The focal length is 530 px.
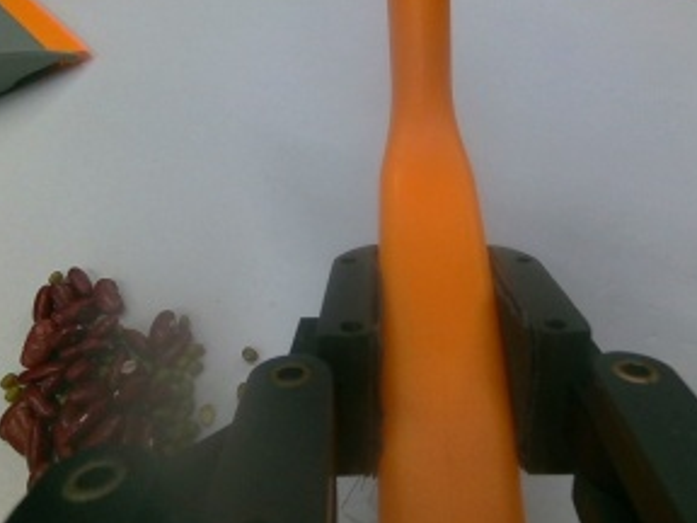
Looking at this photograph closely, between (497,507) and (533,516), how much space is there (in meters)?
0.07

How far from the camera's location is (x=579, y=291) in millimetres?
169

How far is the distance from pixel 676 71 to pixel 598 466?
22.6cm

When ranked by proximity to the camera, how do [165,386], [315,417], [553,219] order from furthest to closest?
1. [553,219]
2. [165,386]
3. [315,417]

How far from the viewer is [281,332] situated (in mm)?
173

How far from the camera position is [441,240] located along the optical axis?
0.322 feet

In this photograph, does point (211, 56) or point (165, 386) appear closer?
point (165, 386)

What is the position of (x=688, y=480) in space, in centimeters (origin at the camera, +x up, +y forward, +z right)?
(-2.1, 4.8, 3.3)

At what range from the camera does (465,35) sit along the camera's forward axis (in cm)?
25.4

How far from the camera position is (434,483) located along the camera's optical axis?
0.07 m

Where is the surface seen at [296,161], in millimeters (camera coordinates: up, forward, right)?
(41, 217, -21)

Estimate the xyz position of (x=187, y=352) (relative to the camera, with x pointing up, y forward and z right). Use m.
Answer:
(-0.029, 0.172, -0.051)

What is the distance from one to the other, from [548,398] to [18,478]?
0.15 meters

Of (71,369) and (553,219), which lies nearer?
(71,369)

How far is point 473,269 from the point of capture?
9.4cm

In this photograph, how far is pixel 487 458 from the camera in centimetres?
7.4

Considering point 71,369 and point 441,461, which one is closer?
point 441,461

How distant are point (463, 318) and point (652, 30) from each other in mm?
234

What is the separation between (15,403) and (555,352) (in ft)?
0.53

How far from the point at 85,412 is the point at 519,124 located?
0.615ft

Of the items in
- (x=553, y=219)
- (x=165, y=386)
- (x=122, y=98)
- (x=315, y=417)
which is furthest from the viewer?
(x=122, y=98)

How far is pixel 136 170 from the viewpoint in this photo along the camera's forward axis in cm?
22.3

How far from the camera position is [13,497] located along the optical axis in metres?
0.15
